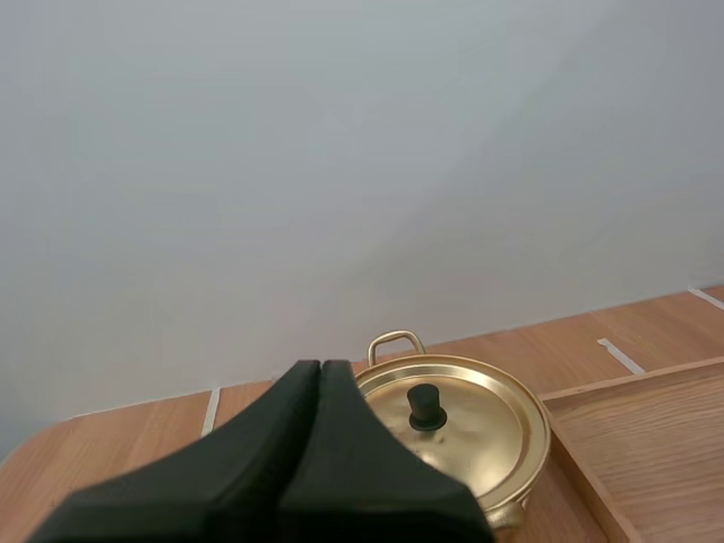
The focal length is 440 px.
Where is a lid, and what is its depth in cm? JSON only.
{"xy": [456, 410], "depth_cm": 32.7}
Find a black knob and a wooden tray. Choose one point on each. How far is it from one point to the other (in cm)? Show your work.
Black knob: at (428, 417), depth ~ 31.2 cm
Wooden tray: at (637, 438), depth ~ 36.0 cm
Difference across the image ~ 18.3 cm
Depth difference = 36.0 - 31.2 = 4.8 cm
Straight-line distance = sqrt(difference across the image**2 + depth difference**2) = sqrt(18.3**2 + 4.8**2) = 18.9 cm
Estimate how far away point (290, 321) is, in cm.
50.4
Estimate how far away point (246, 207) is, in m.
0.45
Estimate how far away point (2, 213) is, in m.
0.42
